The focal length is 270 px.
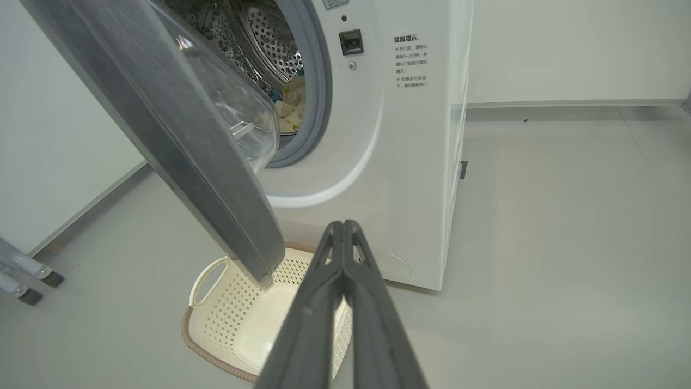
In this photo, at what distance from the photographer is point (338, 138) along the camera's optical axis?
0.354 metres

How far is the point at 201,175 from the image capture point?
13.5 cm

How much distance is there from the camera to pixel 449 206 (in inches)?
15.80

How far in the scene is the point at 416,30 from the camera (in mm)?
219

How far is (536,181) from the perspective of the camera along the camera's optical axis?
0.680 m

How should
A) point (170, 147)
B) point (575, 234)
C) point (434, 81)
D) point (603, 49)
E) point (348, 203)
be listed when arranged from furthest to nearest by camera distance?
point (603, 49) → point (575, 234) → point (348, 203) → point (434, 81) → point (170, 147)

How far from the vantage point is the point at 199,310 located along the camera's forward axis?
19.06 inches

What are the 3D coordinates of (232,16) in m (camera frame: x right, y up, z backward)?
(-0.255, 0.403, -0.599)

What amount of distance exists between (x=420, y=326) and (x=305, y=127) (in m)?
0.407

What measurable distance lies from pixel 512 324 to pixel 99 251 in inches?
48.04

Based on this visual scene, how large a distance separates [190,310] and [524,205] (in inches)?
29.09

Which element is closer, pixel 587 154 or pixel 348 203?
pixel 348 203

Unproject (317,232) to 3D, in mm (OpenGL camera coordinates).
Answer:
(-54, -72, -511)

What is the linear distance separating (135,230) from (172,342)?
0.547 meters

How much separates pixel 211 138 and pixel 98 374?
782 millimetres

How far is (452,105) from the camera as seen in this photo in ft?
0.914

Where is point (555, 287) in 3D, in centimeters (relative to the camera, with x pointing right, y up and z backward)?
(38.8, -17.2, -49.2)

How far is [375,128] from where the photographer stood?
0.998 ft

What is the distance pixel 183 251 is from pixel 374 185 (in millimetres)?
711

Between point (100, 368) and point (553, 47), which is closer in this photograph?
point (100, 368)

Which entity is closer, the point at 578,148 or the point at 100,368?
the point at 100,368

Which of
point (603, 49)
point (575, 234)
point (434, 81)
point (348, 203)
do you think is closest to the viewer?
point (434, 81)

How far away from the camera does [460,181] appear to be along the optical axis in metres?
0.734
